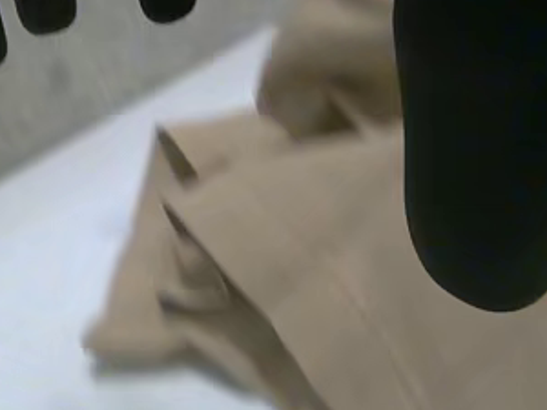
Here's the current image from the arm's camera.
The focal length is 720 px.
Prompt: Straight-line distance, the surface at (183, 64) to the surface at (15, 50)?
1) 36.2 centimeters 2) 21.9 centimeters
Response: 2)

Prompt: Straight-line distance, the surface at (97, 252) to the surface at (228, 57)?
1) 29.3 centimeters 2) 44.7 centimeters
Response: 2)

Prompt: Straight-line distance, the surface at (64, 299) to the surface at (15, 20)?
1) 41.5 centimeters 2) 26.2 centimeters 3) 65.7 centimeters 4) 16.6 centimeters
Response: 1)

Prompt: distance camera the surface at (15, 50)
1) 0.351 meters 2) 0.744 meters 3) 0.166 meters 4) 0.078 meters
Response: 2)

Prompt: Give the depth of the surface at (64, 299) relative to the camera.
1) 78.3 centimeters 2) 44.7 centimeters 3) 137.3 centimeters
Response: 2)

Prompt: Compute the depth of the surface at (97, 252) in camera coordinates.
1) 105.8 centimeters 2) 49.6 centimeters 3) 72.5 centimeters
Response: 2)

